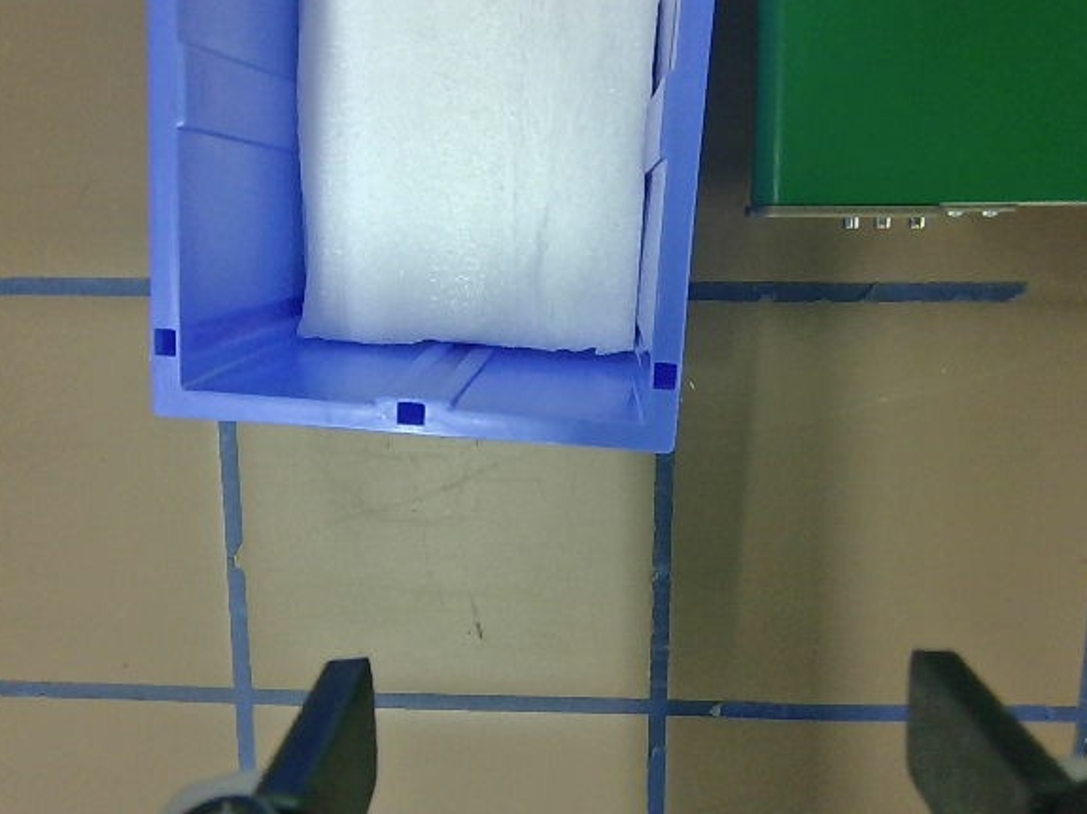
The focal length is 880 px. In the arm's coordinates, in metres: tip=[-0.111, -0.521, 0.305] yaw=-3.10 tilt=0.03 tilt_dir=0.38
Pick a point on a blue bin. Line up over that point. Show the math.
Blue bin: pixel (231, 359)
Where the gripper would land: (617, 459)
Error right in the image ≈ -0.162 m
Error up in the image ≈ 0.038 m
Image right, in the arm's axes = (cos(yaw), sin(yaw)) = (cos(-3.10), sin(-3.10)) = (-0.999, -0.042)
Image up, in the arm's axes = (-sin(yaw), cos(yaw)) = (0.042, -0.999)
Move = error right · image right + error up · image up = -0.162 · (-0.999, -0.042) + 0.038 · (0.042, -0.999) = (0.163, -0.031) m
New position = tip + move = (-0.111, -0.521) + (0.163, -0.031) = (0.052, -0.552) m
Length of the move = √(0.163² + (-0.031)²) = 0.166 m
Lined up before the move (within 0.02 m)? 0.166 ≥ 0.02, so no
